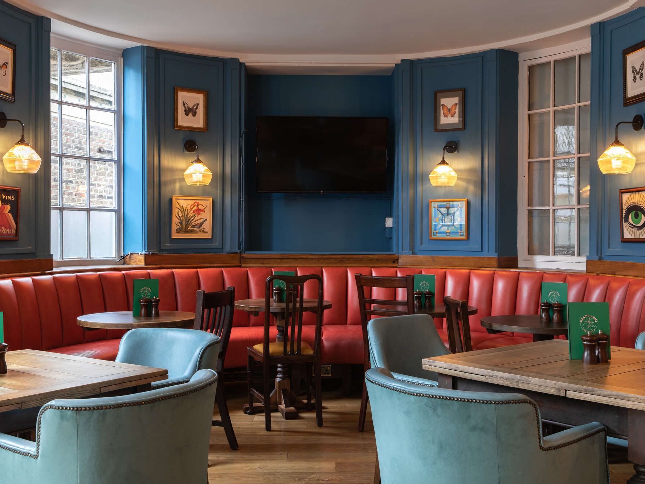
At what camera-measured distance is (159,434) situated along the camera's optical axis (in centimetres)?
148

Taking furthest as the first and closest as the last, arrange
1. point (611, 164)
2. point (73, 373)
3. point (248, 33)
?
point (248, 33) → point (611, 164) → point (73, 373)

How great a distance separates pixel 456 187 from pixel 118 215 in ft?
10.7

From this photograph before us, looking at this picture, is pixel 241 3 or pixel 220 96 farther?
pixel 220 96

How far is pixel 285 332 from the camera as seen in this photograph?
3.84 m

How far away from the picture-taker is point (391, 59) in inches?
236

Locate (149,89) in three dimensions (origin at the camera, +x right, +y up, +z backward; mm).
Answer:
(-1612, 1416, -5558)

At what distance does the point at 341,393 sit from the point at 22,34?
3770 mm

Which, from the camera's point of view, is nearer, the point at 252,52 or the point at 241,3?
the point at 241,3

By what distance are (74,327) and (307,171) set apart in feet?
8.75

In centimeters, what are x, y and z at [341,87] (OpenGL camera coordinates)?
(21, 164, -635)

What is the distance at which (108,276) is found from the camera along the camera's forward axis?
4.96 meters

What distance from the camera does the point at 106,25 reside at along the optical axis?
16.9 feet

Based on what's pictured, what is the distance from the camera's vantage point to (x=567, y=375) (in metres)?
1.93

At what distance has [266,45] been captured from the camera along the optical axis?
18.6 ft

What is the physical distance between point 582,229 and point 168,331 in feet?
13.5

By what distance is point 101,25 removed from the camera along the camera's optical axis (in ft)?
16.9

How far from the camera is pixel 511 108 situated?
565 centimetres

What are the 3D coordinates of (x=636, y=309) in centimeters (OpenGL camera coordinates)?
(221, -48, -418)

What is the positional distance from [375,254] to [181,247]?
1.87 meters

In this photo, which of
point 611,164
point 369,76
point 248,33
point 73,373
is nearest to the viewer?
point 73,373

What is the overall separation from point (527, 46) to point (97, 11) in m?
3.77
